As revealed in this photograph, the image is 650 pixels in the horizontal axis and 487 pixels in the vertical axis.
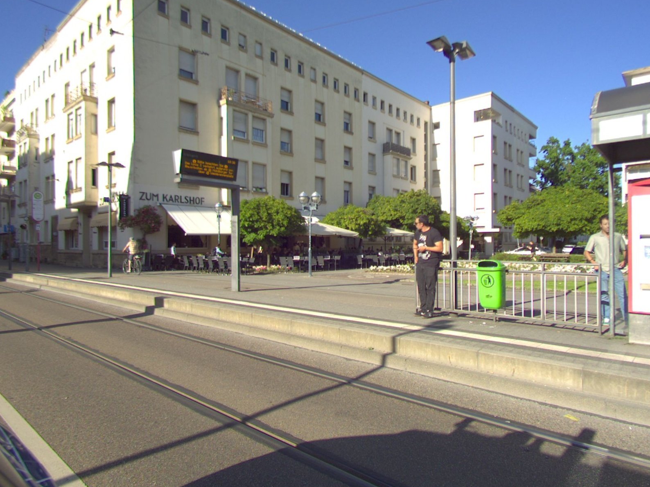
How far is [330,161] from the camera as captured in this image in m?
36.9

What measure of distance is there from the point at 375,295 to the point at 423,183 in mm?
41271

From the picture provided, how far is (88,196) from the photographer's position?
27.3m

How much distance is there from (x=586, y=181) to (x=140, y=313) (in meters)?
71.8

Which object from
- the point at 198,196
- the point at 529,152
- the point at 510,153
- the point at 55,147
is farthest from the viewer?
the point at 529,152

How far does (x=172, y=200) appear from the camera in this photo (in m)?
25.8

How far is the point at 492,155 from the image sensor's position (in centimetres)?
4638

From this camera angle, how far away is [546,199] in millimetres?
31398

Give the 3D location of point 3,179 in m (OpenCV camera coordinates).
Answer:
(-36.98, -7.23, 47.96)

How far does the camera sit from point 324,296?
1042 centimetres

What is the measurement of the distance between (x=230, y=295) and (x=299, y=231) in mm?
13944

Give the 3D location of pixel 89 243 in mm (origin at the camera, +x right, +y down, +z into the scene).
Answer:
(-16776, -42, 29599)

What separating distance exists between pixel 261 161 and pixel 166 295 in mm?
21221

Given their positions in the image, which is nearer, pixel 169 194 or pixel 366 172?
pixel 169 194

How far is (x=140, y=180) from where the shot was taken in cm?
2434

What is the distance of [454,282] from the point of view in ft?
22.1

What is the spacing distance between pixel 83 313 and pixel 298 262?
43.0 ft

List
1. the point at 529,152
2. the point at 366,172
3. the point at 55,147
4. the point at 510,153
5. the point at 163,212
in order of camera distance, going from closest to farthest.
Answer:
the point at 163,212 < the point at 55,147 < the point at 366,172 < the point at 510,153 < the point at 529,152

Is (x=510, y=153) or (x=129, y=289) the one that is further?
(x=510, y=153)

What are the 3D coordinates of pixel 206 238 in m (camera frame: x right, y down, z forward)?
(-8.01, -0.32, 27.93)

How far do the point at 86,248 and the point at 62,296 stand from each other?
18886mm

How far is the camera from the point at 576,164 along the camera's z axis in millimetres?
64913
